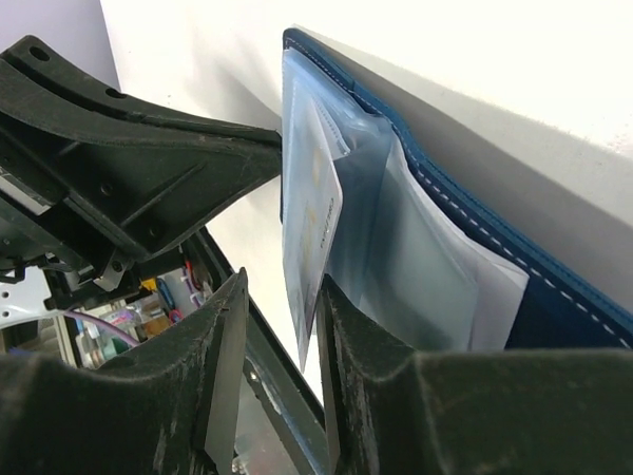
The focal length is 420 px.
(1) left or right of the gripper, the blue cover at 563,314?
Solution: Right
